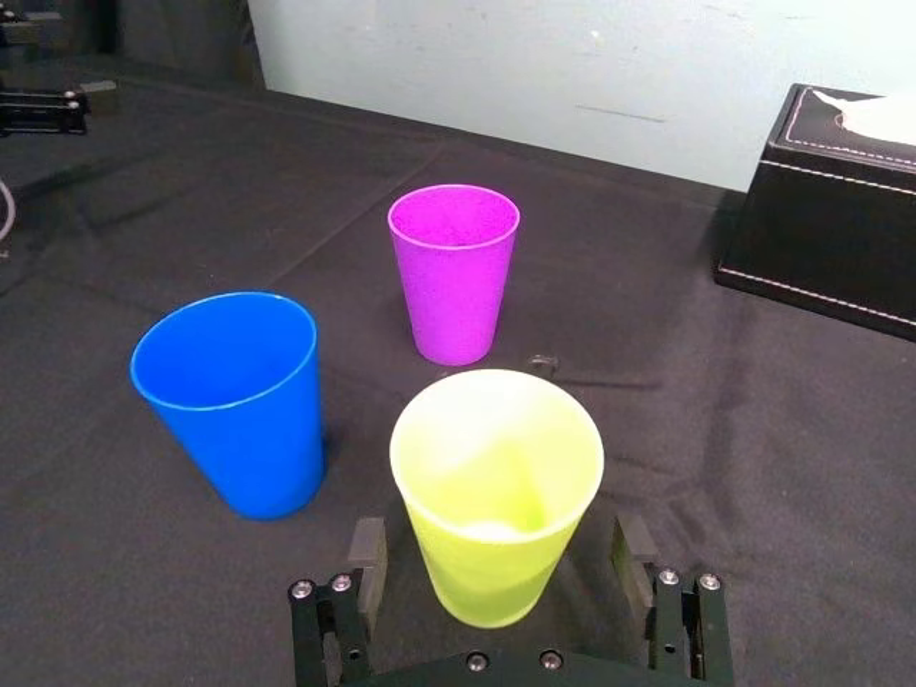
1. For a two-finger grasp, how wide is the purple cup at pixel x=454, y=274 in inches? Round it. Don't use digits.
Two inches
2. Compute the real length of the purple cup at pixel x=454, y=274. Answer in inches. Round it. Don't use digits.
Four inches
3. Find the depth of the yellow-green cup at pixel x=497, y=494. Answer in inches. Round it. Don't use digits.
Nine inches
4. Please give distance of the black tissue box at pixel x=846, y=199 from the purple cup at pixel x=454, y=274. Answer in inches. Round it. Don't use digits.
Nine inches
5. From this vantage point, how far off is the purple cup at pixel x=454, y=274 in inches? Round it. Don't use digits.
Ten inches
